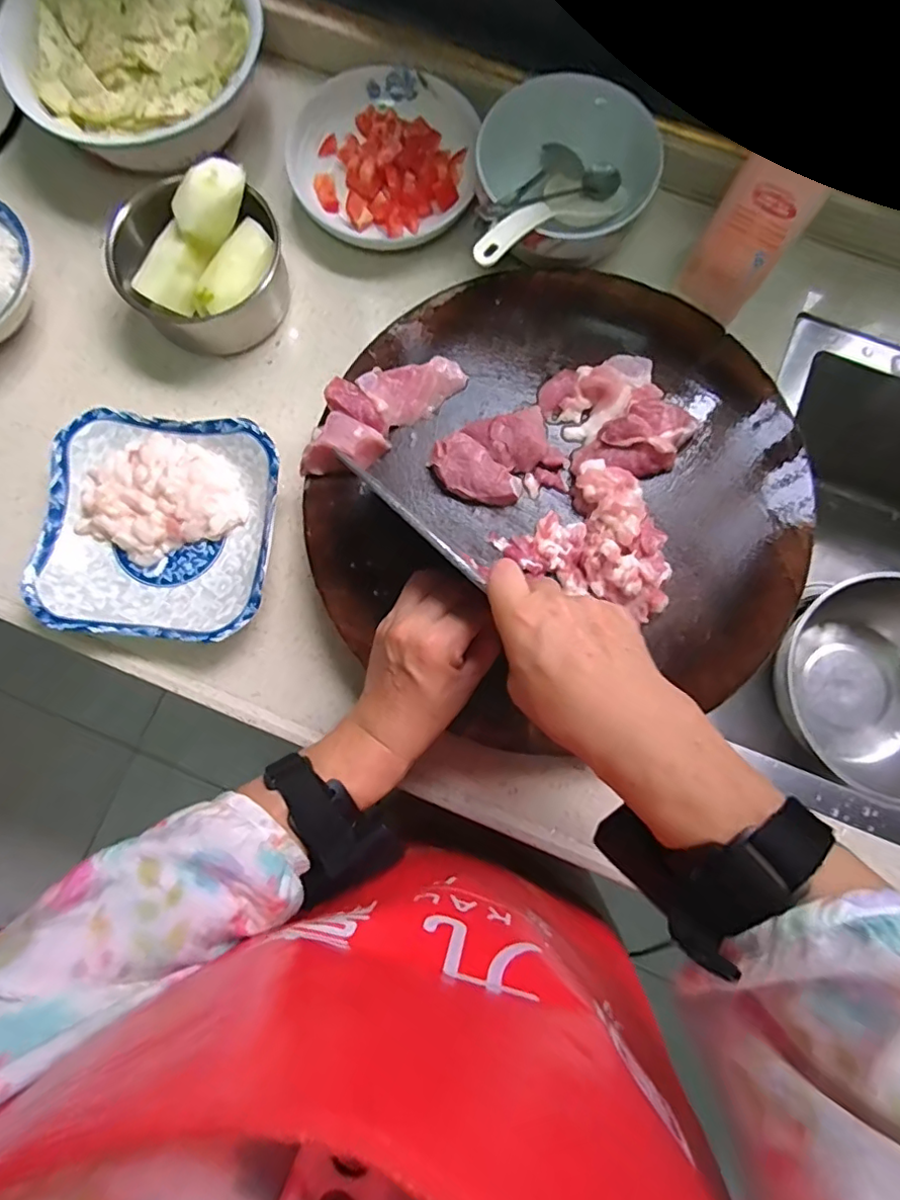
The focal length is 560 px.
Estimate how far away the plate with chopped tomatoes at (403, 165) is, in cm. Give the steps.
Endpoints: (285, 157), (474, 157)
True span ≈ 17.4 cm
Span in pixels = 474 - 285 = 189 px
Depth = focal length × true span / span in pixels = 560 × 17.4 / 189 = 51.6 cm
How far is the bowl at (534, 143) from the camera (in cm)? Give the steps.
Endpoints: (573, 73), (573, 266)
True span ≈ 16.4 cm
Span in pixels = 266 - 73 = 193 px
Depth = focal length × true span / span in pixels = 560 × 16.4 / 193 = 47.6 cm
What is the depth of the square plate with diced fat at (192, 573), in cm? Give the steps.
Endpoints: (38, 536), (272, 536)
True span ≈ 18.9 cm
Span in pixels = 272 - 38 = 234 px
Depth = focal length × true span / span in pixels = 560 × 18.9 / 234 = 45.2 cm
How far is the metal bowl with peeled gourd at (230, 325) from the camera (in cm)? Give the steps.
Endpoints: (105, 265), (287, 266)
True span ≈ 15.3 cm
Span in pixels = √((287 - 105)² + (266 - 265)²) = 182 px
Depth = focal length × true span / span in pixels = 560 × 15.3 / 182 = 47.1 cm
